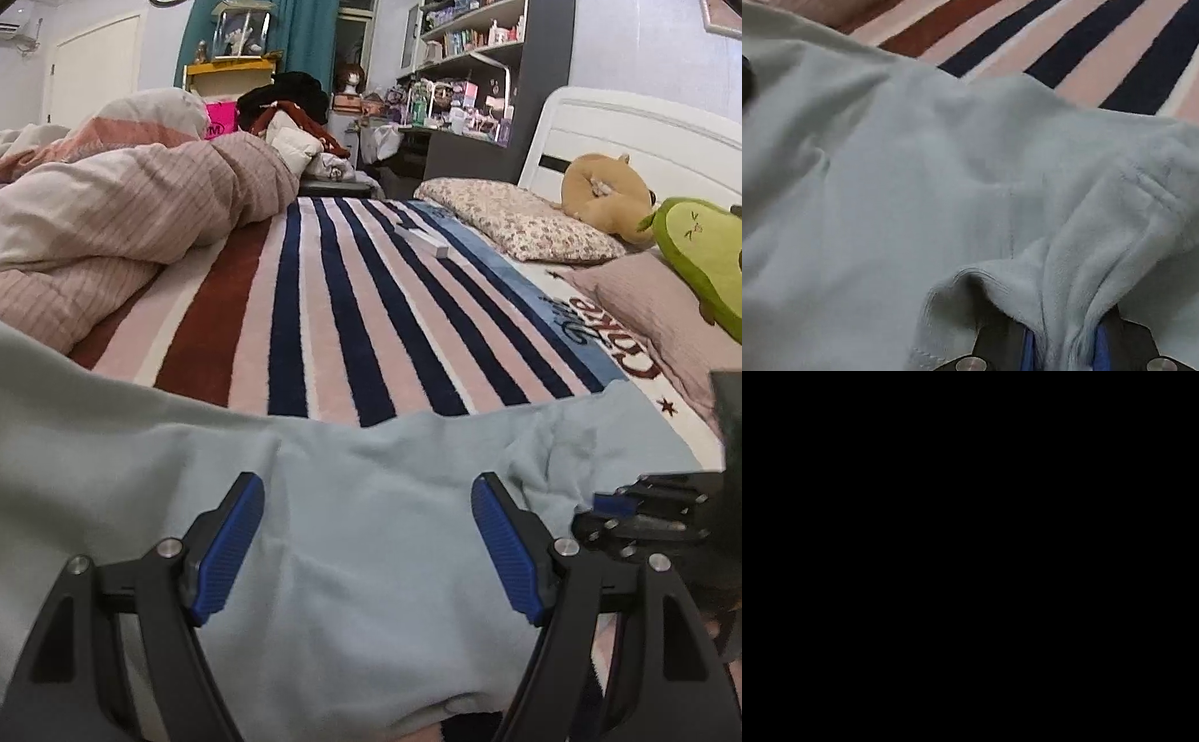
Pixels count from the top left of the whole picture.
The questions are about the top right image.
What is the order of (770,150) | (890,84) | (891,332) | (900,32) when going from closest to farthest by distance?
(891,332) < (770,150) < (890,84) < (900,32)

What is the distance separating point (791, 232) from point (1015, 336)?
6.13 inches

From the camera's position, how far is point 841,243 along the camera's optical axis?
0.18m

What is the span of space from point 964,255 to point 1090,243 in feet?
0.20

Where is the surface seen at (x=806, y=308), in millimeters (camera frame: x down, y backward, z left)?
(53, -160, 77)

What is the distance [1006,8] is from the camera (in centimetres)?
34.4

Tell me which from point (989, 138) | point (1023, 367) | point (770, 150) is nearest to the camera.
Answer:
point (1023, 367)

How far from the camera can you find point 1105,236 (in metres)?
0.10

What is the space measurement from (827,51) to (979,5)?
0.609 ft

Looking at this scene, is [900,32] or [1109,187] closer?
[1109,187]

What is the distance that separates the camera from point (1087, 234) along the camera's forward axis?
10.5 centimetres

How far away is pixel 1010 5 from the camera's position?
349 millimetres

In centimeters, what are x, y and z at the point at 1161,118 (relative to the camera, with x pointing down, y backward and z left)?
(-3.5, -17.8, -9.5)

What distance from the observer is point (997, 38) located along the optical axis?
300mm

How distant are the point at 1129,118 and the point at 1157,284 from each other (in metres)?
0.10

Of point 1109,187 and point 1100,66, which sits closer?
point 1109,187

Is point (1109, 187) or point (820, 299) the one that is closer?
point (1109, 187)

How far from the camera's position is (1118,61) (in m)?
0.23

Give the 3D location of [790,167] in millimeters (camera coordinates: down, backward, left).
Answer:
(-11, -225, 113)

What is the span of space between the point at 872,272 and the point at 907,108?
0.10 m

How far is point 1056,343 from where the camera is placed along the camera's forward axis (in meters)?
0.09

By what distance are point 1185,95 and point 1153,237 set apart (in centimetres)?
13.6

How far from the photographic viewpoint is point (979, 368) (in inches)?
3.01
